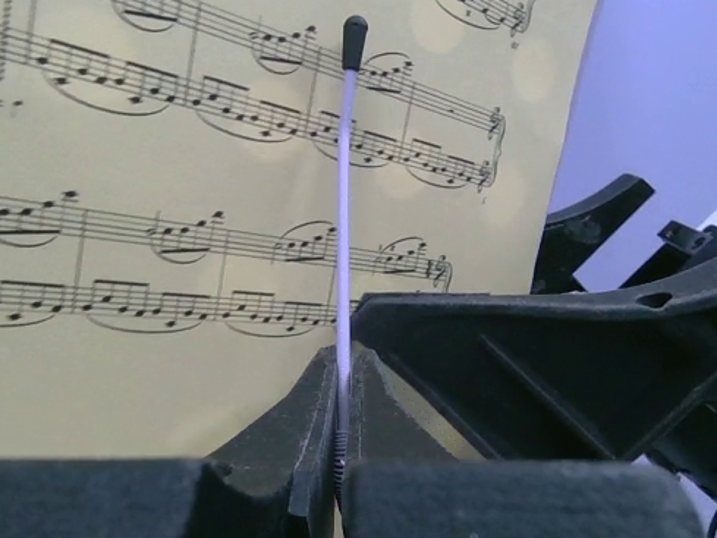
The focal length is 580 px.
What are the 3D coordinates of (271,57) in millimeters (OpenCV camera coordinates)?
(-21, -52, 143)

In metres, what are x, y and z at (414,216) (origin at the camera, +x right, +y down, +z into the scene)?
(0.017, -0.015, 0.170)

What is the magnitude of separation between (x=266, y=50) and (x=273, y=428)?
0.094 m

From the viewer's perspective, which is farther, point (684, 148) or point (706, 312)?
point (684, 148)

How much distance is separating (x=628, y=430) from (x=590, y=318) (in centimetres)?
3.5

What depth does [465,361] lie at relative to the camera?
0.164 metres

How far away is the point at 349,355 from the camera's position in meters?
0.138

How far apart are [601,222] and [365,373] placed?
0.167 meters

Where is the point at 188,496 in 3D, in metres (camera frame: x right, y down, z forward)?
(-0.011, 0.015, 0.037)

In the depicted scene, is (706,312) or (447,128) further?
(447,128)

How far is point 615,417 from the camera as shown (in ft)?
0.524

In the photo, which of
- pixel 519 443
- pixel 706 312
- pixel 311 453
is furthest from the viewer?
pixel 519 443

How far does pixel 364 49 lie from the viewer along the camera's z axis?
0.150 meters

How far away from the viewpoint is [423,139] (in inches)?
6.49

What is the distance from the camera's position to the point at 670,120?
525 mm

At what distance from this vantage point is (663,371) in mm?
155

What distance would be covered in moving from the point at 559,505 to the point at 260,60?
0.133 meters

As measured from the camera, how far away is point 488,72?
172 mm

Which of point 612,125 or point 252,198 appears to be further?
point 612,125

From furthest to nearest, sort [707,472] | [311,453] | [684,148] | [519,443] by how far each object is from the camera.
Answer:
[684,148] → [707,472] → [519,443] → [311,453]

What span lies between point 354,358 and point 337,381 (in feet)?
0.067

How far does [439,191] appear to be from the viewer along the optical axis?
0.565ft
